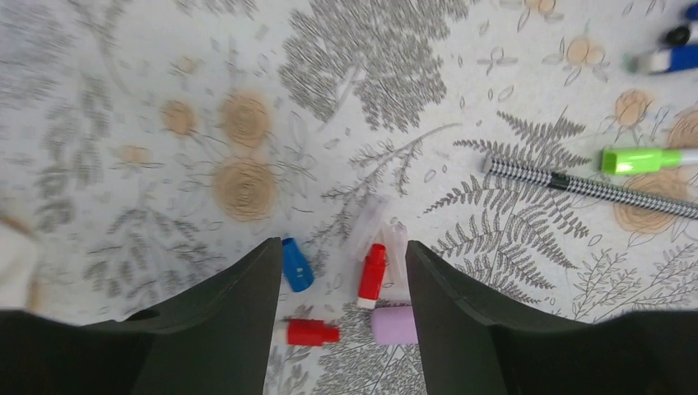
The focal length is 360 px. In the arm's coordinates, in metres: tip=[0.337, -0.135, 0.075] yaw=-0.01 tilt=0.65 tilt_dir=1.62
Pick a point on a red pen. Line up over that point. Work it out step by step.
Red pen: pixel (374, 267)
Spot straight below the gripper: (351, 208)
Error right in the image ~ 0.013 m
Error up in the image ~ -0.034 m
Image right, in the arm's axes = (cos(yaw), sin(yaw)) = (cos(-0.01), sin(-0.01)) = (1.000, -0.010)
Image up, in the arm's axes = (-sin(yaw), cos(yaw)) = (0.010, 1.000)
Move = error right * image right + error up * image up = 0.013 * (1.000, -0.010) + (-0.034) * (0.010, 1.000) = (0.013, -0.034) m
Target = tip + move = (0.337, -0.135) + (0.013, -0.034) = (0.350, -0.169) m
Distance to move = sqrt(0.013**2 + (-0.034)**2) = 0.036 m
Lined up already (within 0.02 m)? 0.036 >= 0.02, so no
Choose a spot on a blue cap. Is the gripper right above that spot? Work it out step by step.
Blue cap: pixel (296, 267)
Spot straight below the gripper: (351, 208)
Error right in the image ~ -0.033 m
Error up in the image ~ -0.034 m
Image right, in the arm's axes = (cos(yaw), sin(yaw)) = (cos(-0.01), sin(-0.01)) = (1.000, -0.010)
Image up, in the arm's axes = (-sin(yaw), cos(yaw)) = (0.010, 1.000)
Move = error right * image right + error up * image up = -0.033 * (1.000, -0.010) + (-0.034) * (0.010, 1.000) = (-0.033, -0.034) m
Target = tip + move = (0.337, -0.135) + (-0.033, -0.034) = (0.304, -0.169) m
Distance to move = sqrt((-0.033)**2 + (-0.034)**2) = 0.047 m
Lined up (within 0.02 m)? 0.047 >= 0.02, so no
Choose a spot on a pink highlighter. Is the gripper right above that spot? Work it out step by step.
Pink highlighter: pixel (393, 328)
Spot straight below the gripper: (351, 208)
Error right in the image ~ 0.027 m
Error up in the image ~ -0.071 m
Image right, in the arm's axes = (cos(yaw), sin(yaw)) = (cos(-0.01), sin(-0.01)) = (1.000, -0.010)
Image up, in the arm's axes = (-sin(yaw), cos(yaw)) = (0.010, 1.000)
Move = error right * image right + error up * image up = 0.027 * (1.000, -0.010) + (-0.071) * (0.010, 1.000) = (0.026, -0.071) m
Target = tip + move = (0.337, -0.135) + (0.026, -0.071) = (0.363, -0.206) m
Distance to move = sqrt(0.026**2 + (-0.071)**2) = 0.076 m
Lined up (within 0.02 m)? 0.076 >= 0.02, so no
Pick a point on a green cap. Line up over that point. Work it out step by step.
Green cap: pixel (621, 160)
Spot straight below the gripper: (351, 208)
Error right in the image ~ 0.144 m
Error up in the image ~ 0.031 m
Image right, in the arm's axes = (cos(yaw), sin(yaw)) = (cos(-0.01), sin(-0.01)) = (1.000, -0.010)
Image up, in the arm's axes = (-sin(yaw), cos(yaw)) = (0.010, 1.000)
Move = error right * image right + error up * image up = 0.144 * (1.000, -0.010) + 0.031 * (0.010, 1.000) = (0.144, 0.030) m
Target = tip + move = (0.337, -0.135) + (0.144, 0.030) = (0.481, -0.105) m
Distance to move = sqrt(0.144**2 + 0.030**2) = 0.147 m
Lined up already (within 0.02 m)? 0.147 >= 0.02, so no
